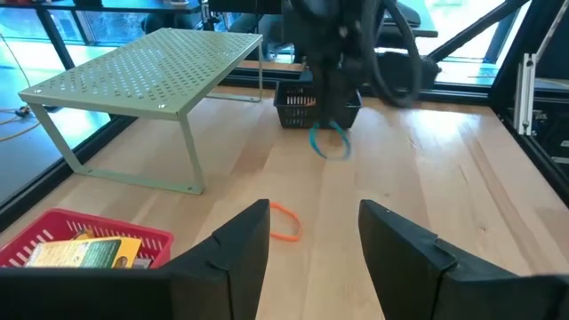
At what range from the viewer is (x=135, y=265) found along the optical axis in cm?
28.1

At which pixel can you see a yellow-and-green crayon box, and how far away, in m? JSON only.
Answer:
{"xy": [89, 252], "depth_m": 0.260}

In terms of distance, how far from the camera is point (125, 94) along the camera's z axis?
1.140 ft

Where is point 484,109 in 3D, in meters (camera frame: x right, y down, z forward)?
(0.415, -0.111, 0.597)

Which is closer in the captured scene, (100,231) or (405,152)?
(100,231)

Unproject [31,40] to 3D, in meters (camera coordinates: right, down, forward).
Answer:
(-2.856, -1.368, 3.186)

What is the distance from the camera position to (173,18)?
193.3 centimetres

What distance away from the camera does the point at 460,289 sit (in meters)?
0.052

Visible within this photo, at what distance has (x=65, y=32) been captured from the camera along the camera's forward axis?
3452 millimetres

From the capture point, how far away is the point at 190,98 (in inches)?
13.28

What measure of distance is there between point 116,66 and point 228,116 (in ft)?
0.705

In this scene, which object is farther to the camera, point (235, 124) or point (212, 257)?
point (235, 124)

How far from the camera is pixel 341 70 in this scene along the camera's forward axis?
0.296 meters

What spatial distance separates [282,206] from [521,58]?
1.767 feet

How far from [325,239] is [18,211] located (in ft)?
1.313

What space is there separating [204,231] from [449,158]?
1.296 feet

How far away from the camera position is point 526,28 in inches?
20.19

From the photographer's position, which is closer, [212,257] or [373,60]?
[212,257]
